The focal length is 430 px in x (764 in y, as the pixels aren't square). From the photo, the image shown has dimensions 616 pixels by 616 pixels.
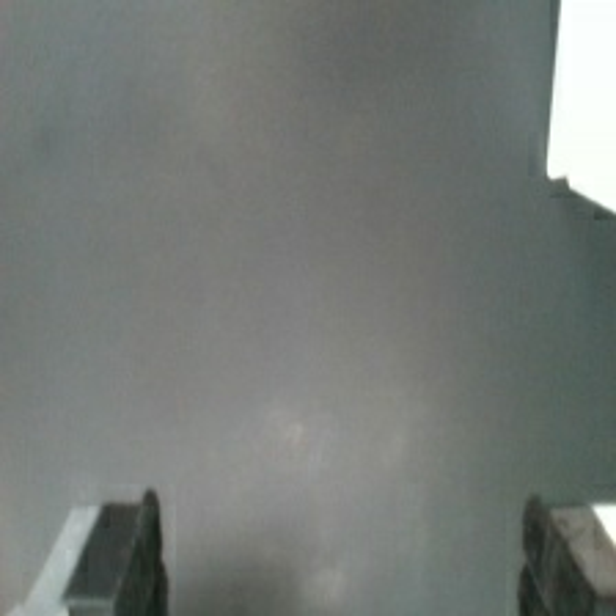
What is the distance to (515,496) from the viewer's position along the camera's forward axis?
6.60 inches

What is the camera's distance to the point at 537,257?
0.148 m

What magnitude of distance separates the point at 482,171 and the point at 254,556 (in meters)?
0.106

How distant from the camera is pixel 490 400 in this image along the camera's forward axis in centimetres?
15.7

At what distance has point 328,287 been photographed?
0.452 feet

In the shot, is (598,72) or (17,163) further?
(598,72)

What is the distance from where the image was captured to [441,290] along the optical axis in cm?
14.5

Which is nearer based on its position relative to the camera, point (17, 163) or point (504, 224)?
point (17, 163)

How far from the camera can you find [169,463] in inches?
5.53

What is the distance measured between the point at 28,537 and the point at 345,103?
125mm

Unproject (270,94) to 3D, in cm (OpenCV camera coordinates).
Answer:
(-1.2, -3.3, 12.3)

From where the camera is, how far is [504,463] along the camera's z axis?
16.3 centimetres

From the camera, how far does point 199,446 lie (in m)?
0.141

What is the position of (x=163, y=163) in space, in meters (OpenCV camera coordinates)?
(-0.042, -0.022, 0.122)

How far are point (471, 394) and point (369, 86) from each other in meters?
0.073

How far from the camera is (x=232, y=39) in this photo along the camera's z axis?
11.9 cm

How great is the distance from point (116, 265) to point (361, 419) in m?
0.082

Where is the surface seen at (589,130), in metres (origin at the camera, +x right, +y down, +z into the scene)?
(0.090, -0.032, 0.141)

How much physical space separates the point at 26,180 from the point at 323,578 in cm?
11.9

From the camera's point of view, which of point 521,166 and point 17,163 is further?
point 521,166

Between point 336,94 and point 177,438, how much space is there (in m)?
0.078
